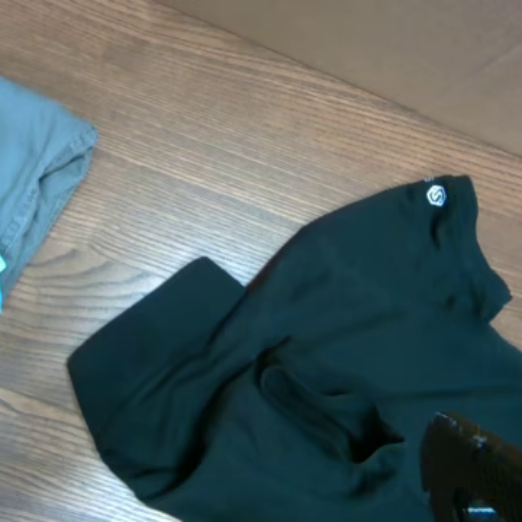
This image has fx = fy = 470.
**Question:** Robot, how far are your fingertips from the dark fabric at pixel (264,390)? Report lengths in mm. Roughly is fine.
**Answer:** 306 mm

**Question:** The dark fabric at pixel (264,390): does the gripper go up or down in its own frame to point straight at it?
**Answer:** down

